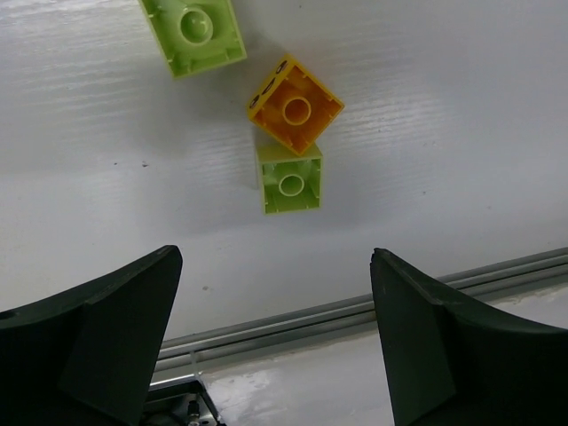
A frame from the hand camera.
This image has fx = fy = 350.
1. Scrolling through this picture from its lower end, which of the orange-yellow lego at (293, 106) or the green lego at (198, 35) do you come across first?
the orange-yellow lego
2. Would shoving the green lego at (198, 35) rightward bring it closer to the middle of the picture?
yes
